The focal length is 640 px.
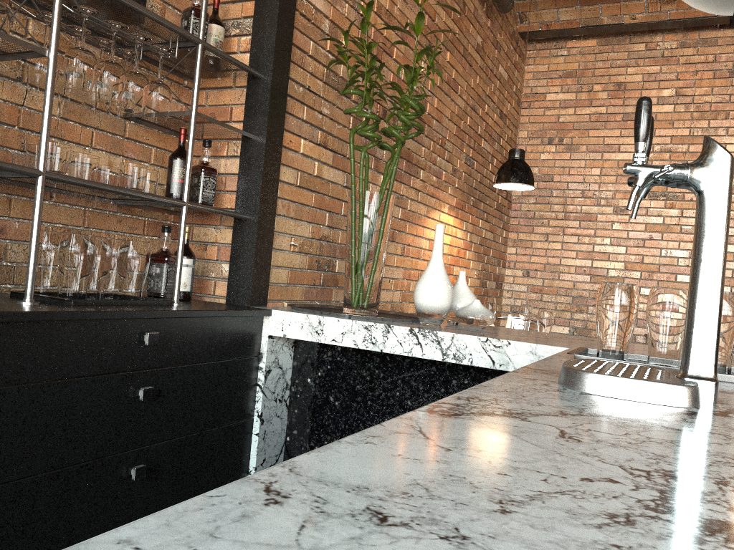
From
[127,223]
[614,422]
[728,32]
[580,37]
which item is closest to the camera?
[614,422]

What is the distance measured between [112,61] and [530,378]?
1.58 metres

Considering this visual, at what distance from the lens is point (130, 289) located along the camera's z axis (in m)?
2.10

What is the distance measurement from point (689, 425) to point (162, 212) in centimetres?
222

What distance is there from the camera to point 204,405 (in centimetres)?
222

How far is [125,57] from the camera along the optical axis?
2.23 metres

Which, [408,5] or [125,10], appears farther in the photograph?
[408,5]

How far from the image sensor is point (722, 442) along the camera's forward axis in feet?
2.57

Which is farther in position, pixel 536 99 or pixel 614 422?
pixel 536 99

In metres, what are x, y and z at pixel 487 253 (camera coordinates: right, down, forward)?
(1.07, -0.19, 5.65)

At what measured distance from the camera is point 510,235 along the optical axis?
629cm

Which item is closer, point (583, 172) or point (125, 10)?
point (125, 10)

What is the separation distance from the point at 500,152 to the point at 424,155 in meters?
1.90

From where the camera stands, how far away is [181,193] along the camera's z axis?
7.82 ft

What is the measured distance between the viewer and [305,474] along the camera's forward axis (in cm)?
50

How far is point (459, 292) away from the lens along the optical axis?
260 cm

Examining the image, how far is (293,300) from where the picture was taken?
112 inches

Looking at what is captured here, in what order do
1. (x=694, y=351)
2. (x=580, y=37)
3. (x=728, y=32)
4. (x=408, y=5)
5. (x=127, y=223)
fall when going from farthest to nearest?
(x=580, y=37) → (x=728, y=32) → (x=408, y=5) → (x=127, y=223) → (x=694, y=351)

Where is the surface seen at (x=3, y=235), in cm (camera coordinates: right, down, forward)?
(-116, -13, 202)

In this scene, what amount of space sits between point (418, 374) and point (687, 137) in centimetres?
447

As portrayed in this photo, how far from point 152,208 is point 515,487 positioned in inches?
91.1

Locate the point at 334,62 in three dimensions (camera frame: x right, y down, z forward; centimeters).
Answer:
(-14, -93, 278)

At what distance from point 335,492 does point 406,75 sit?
270 cm
